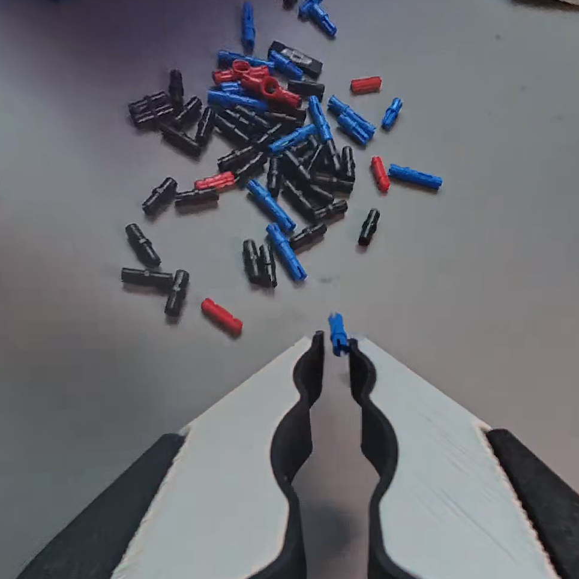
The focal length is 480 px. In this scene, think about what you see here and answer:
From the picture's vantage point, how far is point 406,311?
0.617 ft

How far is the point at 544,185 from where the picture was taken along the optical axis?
23.9 centimetres

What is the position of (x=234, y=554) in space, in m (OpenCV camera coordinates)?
(-0.008, 0.040, 0.066)

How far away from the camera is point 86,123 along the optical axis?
0.208m

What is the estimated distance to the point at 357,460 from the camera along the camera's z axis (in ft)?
0.504

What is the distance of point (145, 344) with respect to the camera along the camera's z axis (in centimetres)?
16.4

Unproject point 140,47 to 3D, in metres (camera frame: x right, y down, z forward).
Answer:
(-0.059, -0.094, 0.234)

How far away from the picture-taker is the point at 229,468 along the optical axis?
83 mm

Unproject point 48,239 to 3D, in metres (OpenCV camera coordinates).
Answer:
(-0.080, -0.013, 0.179)

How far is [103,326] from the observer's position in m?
0.166

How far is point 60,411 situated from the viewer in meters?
0.149

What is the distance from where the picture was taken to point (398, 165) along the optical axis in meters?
0.227
